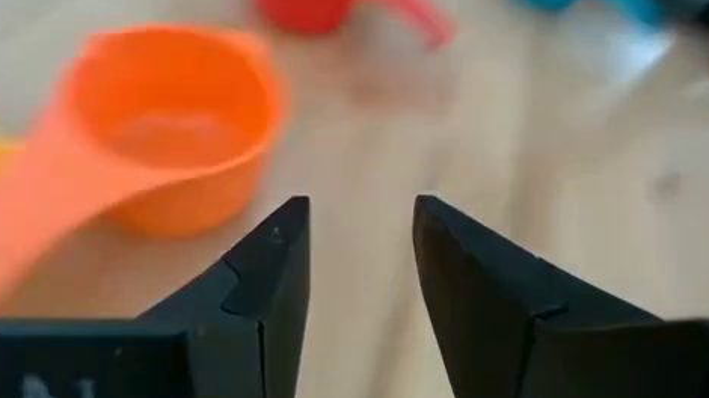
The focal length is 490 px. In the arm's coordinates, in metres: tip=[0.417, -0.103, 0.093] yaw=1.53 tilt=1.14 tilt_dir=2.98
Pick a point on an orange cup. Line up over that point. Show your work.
Orange cup: pixel (180, 136)
Spot straight below the gripper: (274, 377)
Gap right in the image ≈ -0.054 m
Gap up in the image ≈ 0.099 m
Image right, in the arm's axes = (cos(yaw), sin(yaw)) = (cos(1.53), sin(1.53)) = (0.041, 0.999)
Image up, in the arm's axes = (-sin(yaw), cos(yaw)) = (-0.999, 0.041)
Move = gap right × image right + gap up × image up = -0.054 × (0.041, 0.999) + 0.099 × (-0.999, 0.041) = (-0.101, -0.050) m
Goal = tip + move = (0.417, -0.103) + (-0.101, -0.050) = (0.316, -0.153) m
Distance to move = √((-0.101)² + (-0.050)²) = 0.113 m
Lined up to begin with (within 0.02 m)? 0.113 ≥ 0.02, so no
